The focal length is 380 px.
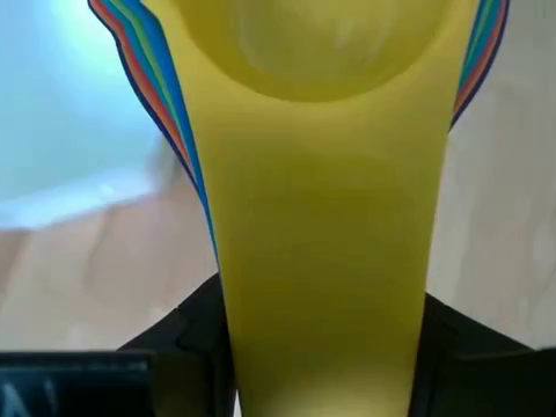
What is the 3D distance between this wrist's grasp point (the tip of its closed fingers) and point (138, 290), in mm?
160

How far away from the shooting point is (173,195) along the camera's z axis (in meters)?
0.248

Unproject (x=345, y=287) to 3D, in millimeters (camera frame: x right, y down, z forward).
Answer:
(12, 14, 65)

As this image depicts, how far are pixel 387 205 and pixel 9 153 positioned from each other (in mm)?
266

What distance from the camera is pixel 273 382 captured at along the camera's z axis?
0.236 feet

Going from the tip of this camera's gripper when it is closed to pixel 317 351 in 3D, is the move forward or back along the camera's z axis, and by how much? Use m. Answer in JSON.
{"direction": "back", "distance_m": 0.040}

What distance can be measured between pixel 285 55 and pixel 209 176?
0.075 feet

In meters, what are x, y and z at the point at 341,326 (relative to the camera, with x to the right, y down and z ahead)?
(0.011, 0.021, 0.067)

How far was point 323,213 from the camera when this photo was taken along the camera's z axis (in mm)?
62

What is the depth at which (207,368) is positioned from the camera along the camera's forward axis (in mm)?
60

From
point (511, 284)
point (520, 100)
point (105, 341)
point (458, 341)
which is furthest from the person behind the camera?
point (520, 100)

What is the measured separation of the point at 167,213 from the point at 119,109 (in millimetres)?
80

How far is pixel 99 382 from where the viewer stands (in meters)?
0.034

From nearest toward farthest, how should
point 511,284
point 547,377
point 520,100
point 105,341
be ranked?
point 547,377, point 105,341, point 511,284, point 520,100

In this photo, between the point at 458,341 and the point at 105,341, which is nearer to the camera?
the point at 458,341

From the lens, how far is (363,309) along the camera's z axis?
0.217 ft

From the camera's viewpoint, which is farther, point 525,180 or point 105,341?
point 525,180

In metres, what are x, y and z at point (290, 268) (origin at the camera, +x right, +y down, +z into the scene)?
(0.002, 0.010, 0.065)

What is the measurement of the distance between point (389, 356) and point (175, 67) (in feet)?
0.206

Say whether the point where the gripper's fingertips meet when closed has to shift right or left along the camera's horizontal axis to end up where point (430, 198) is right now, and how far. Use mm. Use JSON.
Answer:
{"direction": "right", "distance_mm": 20}

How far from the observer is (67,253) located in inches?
9.24

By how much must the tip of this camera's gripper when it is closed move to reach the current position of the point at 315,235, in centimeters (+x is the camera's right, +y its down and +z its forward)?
(0.2, -1.5, -4.6)

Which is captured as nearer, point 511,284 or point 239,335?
point 239,335

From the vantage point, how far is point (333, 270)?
0.065 metres

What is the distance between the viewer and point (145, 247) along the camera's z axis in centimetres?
24.0

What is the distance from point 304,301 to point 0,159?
257 millimetres

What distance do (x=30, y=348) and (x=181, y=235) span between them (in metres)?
0.115
